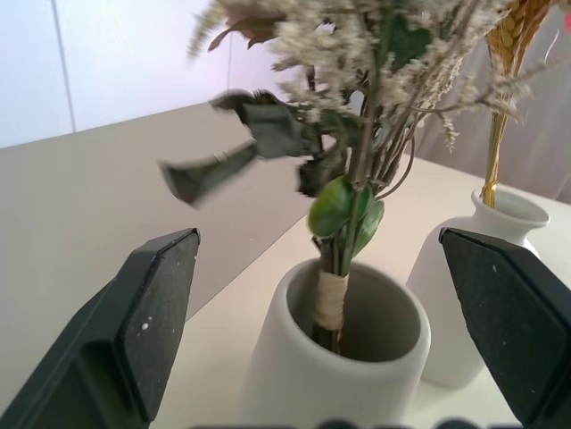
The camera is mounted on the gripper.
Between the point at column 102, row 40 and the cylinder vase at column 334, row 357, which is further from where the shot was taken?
The point at column 102, row 40 is deeper.
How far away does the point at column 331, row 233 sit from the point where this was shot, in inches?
About 5.0 in from the camera.
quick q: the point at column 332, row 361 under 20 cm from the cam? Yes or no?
yes
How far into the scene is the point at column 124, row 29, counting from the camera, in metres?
It's about 0.566 m away.
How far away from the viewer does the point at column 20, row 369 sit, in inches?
It's about 9.3 in away.
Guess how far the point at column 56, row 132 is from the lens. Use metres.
I'd say 0.539 m.
